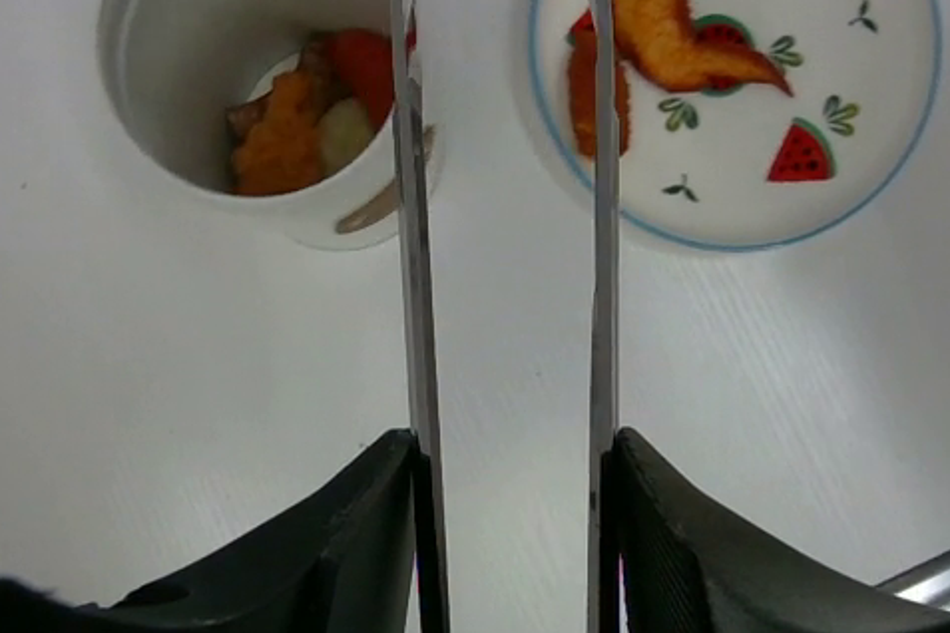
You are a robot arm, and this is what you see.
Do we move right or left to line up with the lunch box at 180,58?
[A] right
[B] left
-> [B]
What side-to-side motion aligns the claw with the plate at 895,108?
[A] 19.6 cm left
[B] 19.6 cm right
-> [B]
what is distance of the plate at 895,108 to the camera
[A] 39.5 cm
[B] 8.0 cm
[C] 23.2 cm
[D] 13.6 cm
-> [A]
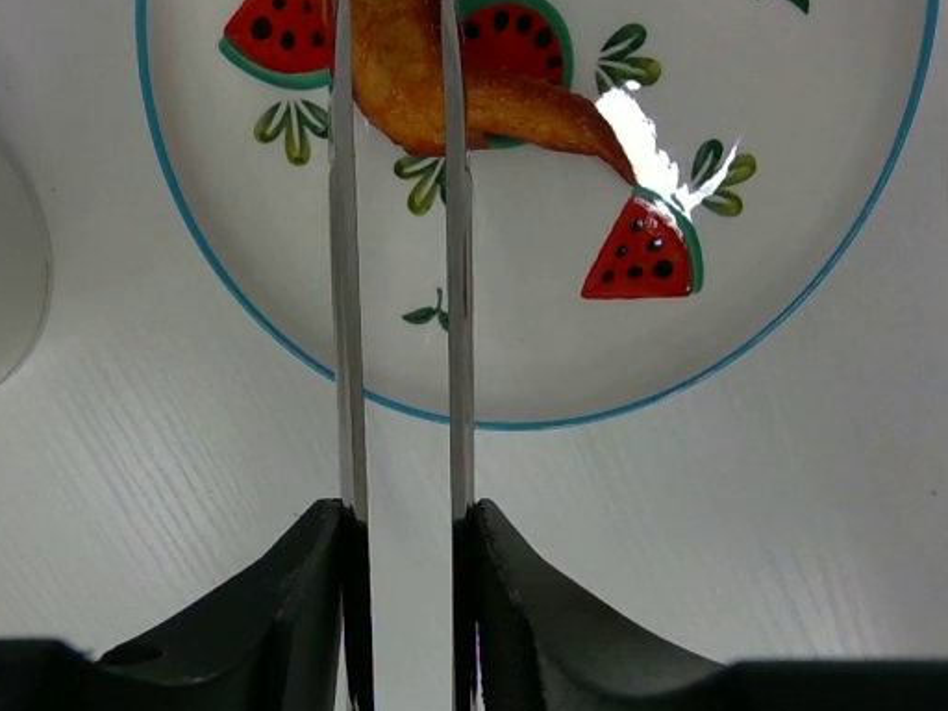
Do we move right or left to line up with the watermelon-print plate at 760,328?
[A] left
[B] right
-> [B]
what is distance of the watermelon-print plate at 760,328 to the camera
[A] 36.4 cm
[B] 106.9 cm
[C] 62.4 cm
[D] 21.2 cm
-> [D]
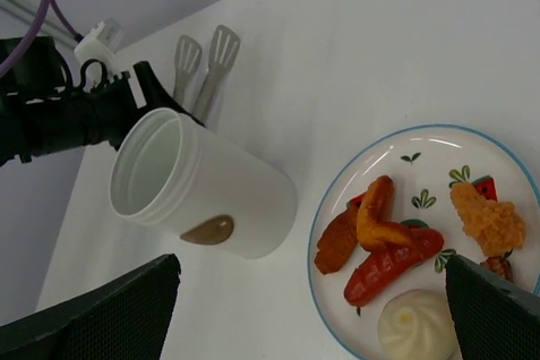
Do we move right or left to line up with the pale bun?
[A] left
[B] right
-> [B]
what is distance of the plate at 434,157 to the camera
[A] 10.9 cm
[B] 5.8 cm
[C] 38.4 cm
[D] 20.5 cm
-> [C]
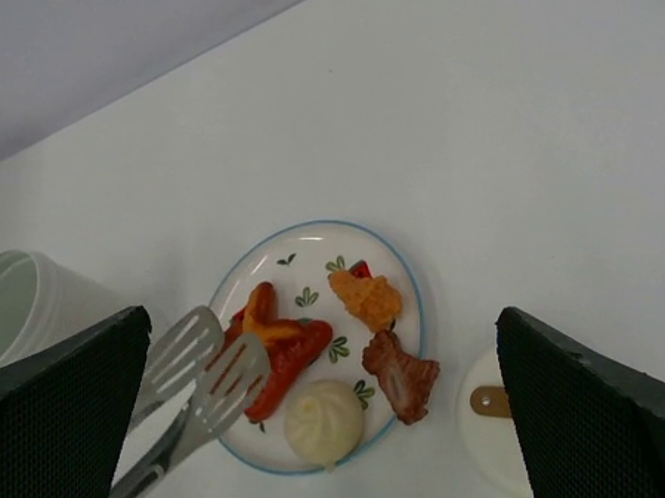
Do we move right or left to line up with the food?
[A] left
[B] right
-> [B]
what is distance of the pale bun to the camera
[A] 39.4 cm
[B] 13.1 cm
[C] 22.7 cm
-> [A]
